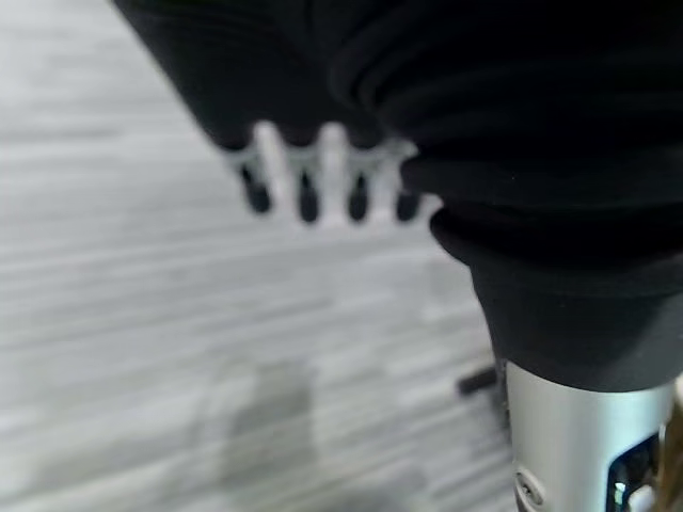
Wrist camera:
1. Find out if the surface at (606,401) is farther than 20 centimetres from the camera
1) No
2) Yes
1)
